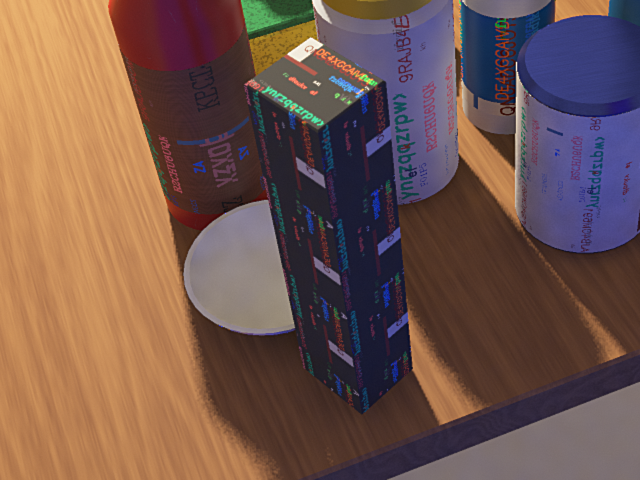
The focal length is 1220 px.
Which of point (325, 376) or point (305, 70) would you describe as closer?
point (305, 70)

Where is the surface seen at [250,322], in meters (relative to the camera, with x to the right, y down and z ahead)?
(-0.037, 0.044, 0.651)

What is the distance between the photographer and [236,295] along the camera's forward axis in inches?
26.22

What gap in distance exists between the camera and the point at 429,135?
2.166ft

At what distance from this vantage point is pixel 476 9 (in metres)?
0.668

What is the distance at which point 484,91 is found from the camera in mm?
709

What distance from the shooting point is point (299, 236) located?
53.6cm

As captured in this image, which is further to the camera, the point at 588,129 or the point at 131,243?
the point at 131,243

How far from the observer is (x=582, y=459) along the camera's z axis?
1496 millimetres

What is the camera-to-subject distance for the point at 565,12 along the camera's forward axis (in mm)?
796

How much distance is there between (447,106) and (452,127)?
20mm

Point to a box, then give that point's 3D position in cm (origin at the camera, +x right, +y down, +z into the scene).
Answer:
[335,217], at (0.6, -0.9, 50.2)

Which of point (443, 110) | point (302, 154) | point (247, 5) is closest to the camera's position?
point (302, 154)

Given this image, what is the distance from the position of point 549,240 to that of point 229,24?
0.206 meters

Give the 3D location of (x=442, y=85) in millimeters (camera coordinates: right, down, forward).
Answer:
(64, -81, 643)

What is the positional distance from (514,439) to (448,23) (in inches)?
38.91

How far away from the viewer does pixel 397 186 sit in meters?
0.682

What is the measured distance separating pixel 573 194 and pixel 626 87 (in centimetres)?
6.6
